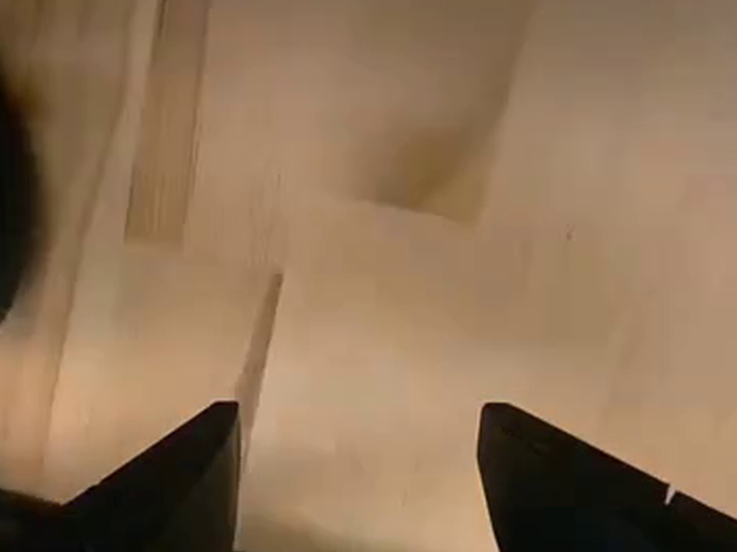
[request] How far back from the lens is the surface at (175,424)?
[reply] It's about 178 millimeters away.
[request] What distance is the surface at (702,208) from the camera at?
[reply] Approximately 163 millimeters.
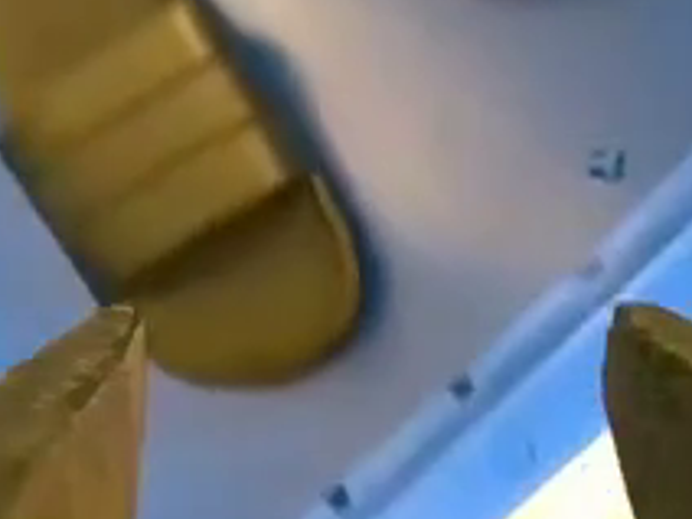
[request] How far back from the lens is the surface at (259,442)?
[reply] It's about 403 millimeters away.
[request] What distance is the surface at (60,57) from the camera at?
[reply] Approximately 383 millimeters.
